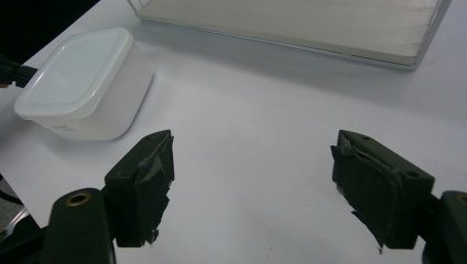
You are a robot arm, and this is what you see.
Am I right that the container at pixel (83, 77) is wider than 24 centimeters? True or false? Answer: false
